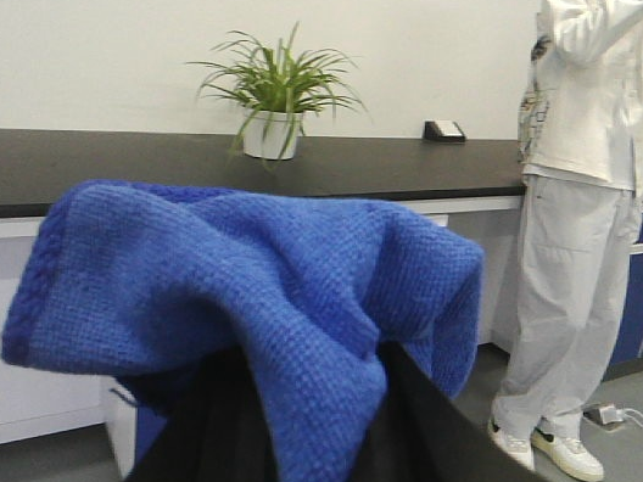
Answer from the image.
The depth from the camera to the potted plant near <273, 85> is 1667 millimetres.
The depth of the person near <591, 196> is 1519 millimetres.
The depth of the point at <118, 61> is 1750 millimetres.
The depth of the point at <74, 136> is 1654 millimetres.
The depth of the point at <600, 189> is 1515 millimetres.
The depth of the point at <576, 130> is 1495 millimetres.
